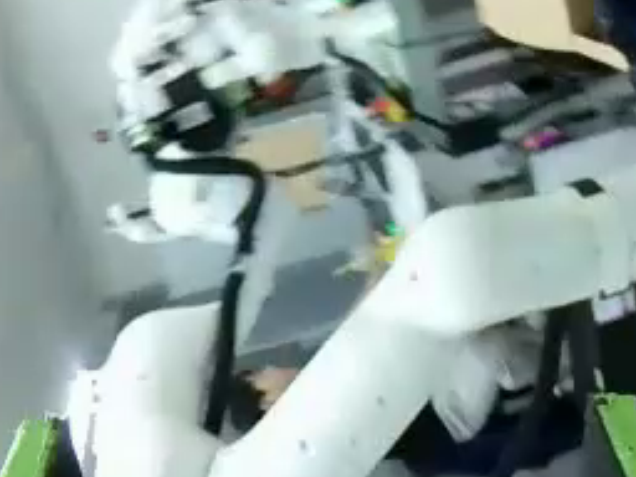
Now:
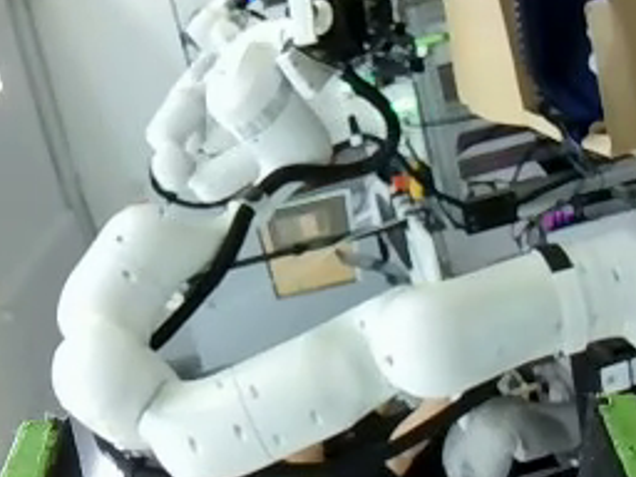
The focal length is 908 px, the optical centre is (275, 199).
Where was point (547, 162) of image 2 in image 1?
[526, 82]
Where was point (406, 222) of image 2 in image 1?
[384, 146]
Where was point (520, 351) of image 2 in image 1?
[555, 293]
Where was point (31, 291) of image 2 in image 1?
out of view
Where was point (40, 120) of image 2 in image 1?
out of view
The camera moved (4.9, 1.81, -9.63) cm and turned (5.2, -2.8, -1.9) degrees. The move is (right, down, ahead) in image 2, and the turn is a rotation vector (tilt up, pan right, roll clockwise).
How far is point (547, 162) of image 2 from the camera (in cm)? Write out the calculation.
Match in image 1: (526, 82)
Lens distortion: too large to triangulate
Depth ~ 277.4 cm
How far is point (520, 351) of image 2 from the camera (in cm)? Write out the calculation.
Match in image 1: (555, 293)
Lens distortion: too large to triangulate
Depth ~ 88.4 cm
